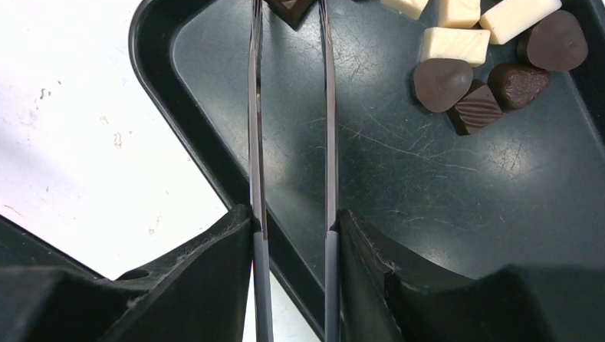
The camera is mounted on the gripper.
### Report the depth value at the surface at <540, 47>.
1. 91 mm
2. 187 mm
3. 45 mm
2. 187 mm

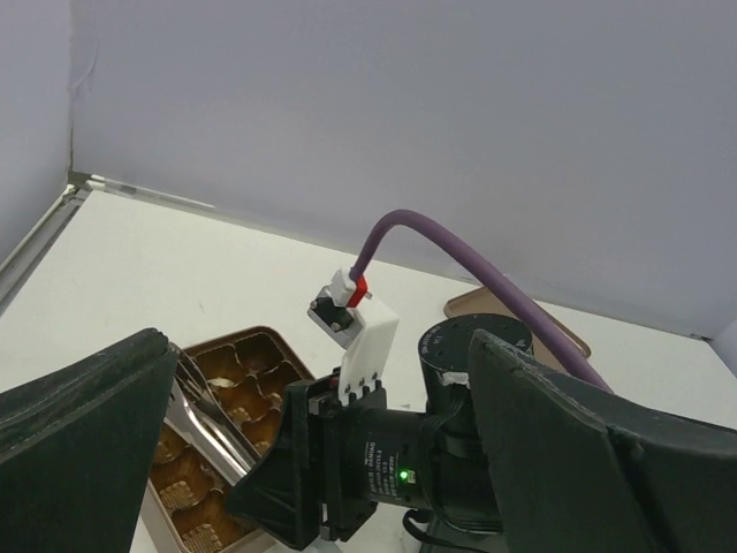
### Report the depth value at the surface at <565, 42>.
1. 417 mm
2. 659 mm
2. 659 mm

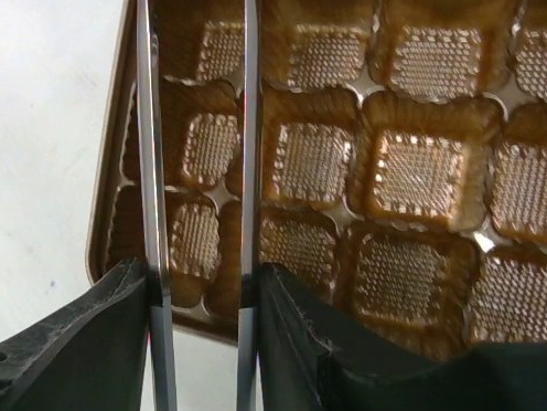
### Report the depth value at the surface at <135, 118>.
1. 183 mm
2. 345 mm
1. 183 mm

